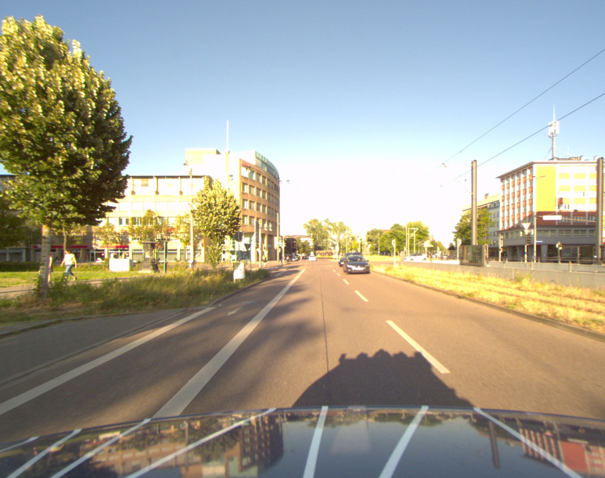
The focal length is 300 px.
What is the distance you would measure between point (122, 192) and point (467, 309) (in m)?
11.3

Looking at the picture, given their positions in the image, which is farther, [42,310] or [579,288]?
[579,288]

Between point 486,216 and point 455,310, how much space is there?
80.9 m

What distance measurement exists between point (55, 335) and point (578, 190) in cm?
8892

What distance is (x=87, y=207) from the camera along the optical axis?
9.45 m

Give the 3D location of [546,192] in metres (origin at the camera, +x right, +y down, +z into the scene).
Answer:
(55.10, -10.34, 63.05)

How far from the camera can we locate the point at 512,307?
7159 mm

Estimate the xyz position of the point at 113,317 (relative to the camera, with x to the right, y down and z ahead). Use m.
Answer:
(-5.07, 2.16, 8.34)

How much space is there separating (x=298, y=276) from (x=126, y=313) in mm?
15187

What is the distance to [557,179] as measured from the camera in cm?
6303

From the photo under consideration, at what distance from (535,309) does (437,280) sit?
29.8 ft

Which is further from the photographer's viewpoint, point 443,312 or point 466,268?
point 466,268

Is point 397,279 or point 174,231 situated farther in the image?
point 174,231

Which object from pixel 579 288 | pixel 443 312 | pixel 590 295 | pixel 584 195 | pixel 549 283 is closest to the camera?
pixel 443 312

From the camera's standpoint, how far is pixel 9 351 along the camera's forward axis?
5731 mm

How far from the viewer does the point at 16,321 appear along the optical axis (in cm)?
768

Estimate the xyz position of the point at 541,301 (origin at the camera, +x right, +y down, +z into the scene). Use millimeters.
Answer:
(7419, 1938, 8452)

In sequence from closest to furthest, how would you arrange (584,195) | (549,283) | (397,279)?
(549,283) < (397,279) < (584,195)

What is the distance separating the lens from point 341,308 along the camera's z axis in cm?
888

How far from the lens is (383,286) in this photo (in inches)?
567

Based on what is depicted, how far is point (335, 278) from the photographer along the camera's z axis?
1992 cm

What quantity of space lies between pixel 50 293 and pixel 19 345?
12.2ft

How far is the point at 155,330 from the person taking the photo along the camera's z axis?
287 inches
